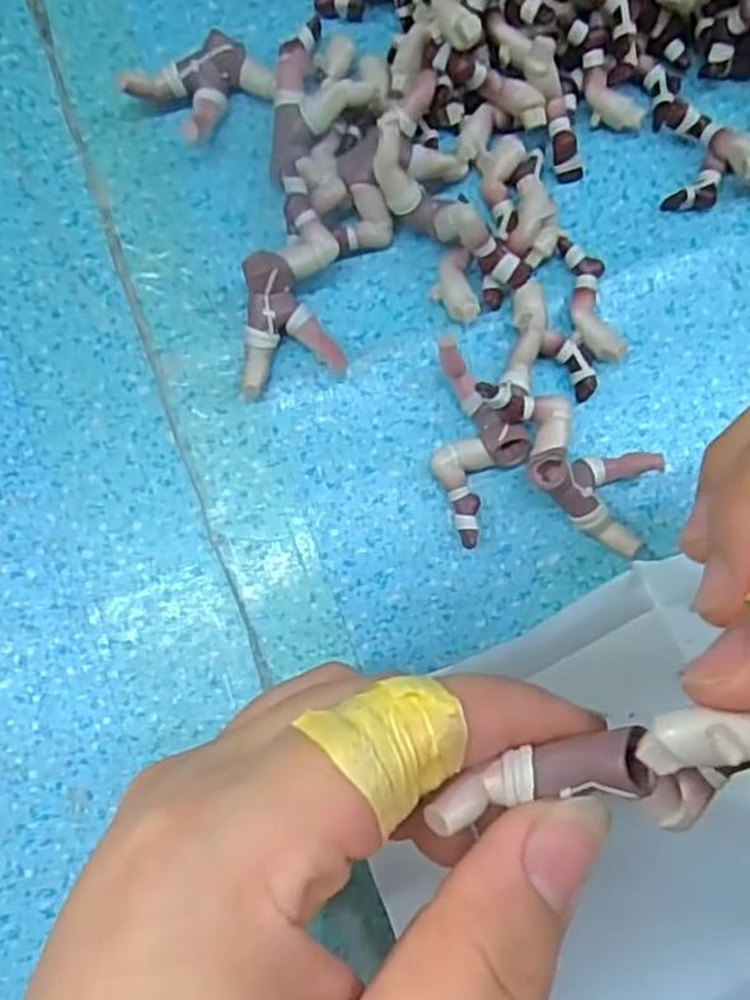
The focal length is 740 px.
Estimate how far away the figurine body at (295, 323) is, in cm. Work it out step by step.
Opposite edges: (256, 252), (255, 399)
Real size ≈ 4.0 cm
Size in the image = √((256 - 255)² + (399 - 252)²) = 147 px
Distance = focal length × real size / size in the image = 740 × 4.0 / 147 = 20.1 cm
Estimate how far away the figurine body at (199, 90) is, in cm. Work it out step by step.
Opposite edges: (128, 95), (239, 41)
Real size ≈ 3.5 cm
Size in the image = √((239 - 128)² + (95 - 41)²) = 123 px
Distance = focal length × real size / size in the image = 740 × 3.5 / 123 = 21.1 cm
